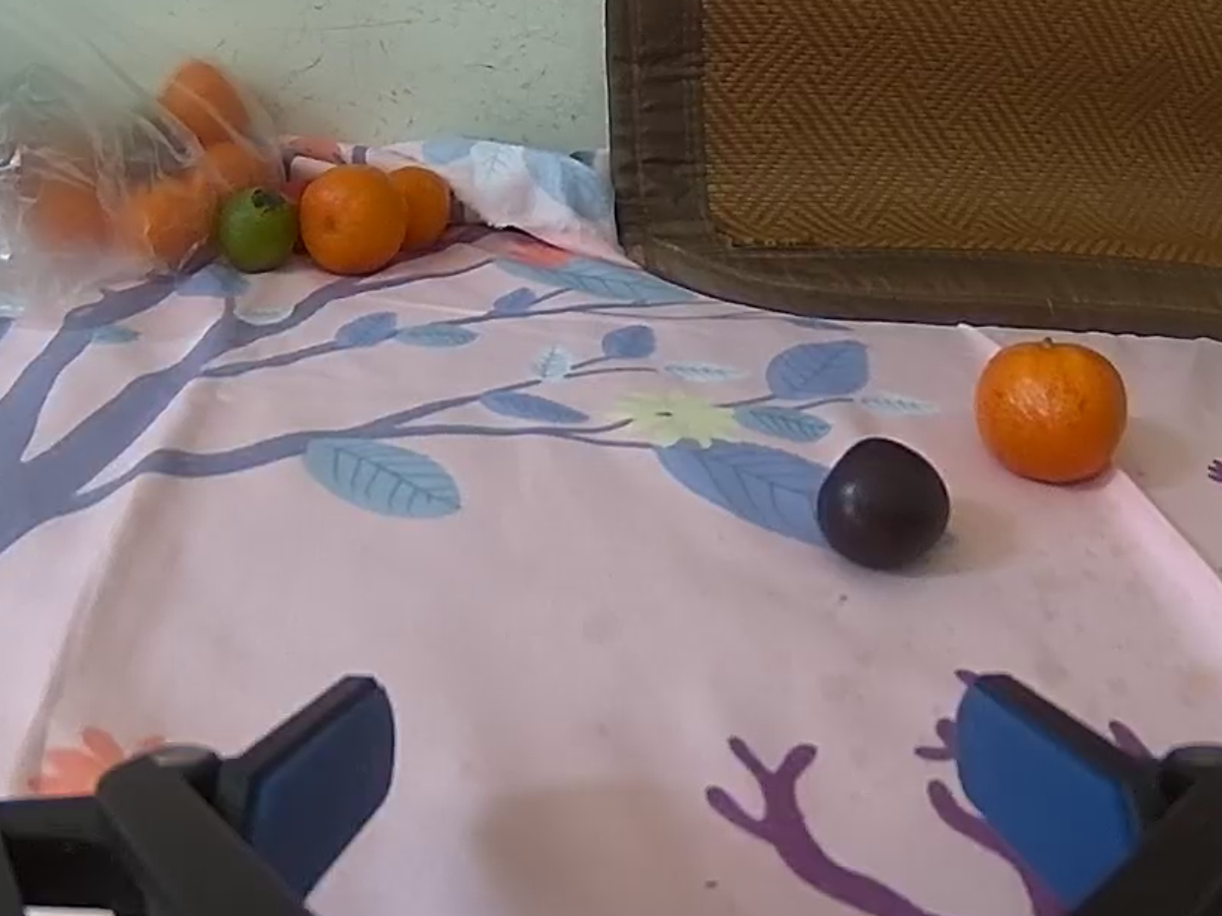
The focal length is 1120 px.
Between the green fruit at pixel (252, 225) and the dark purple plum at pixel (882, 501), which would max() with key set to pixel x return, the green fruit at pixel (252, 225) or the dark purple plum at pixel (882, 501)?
the dark purple plum
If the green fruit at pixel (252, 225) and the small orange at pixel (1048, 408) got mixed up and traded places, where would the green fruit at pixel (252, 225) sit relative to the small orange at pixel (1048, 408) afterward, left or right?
right
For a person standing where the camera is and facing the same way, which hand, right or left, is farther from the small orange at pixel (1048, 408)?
left
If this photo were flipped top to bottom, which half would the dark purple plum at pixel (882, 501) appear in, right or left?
right
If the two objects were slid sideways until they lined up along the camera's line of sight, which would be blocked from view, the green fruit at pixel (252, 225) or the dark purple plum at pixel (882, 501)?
the green fruit
